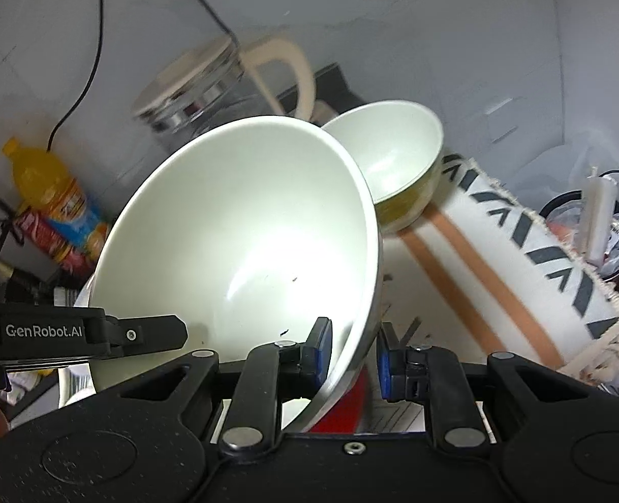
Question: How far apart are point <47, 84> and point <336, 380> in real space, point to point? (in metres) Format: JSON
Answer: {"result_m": 0.580}

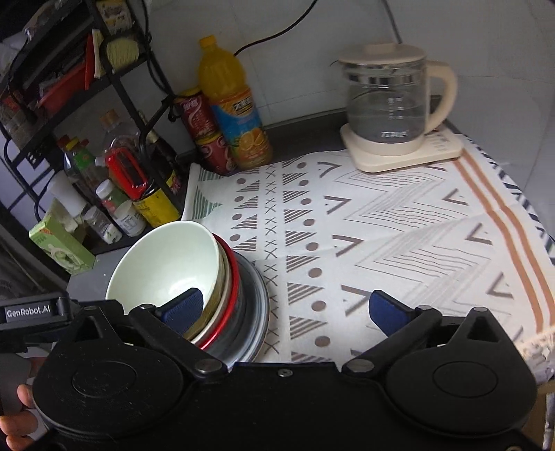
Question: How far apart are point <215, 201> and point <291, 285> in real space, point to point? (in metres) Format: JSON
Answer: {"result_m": 0.242}

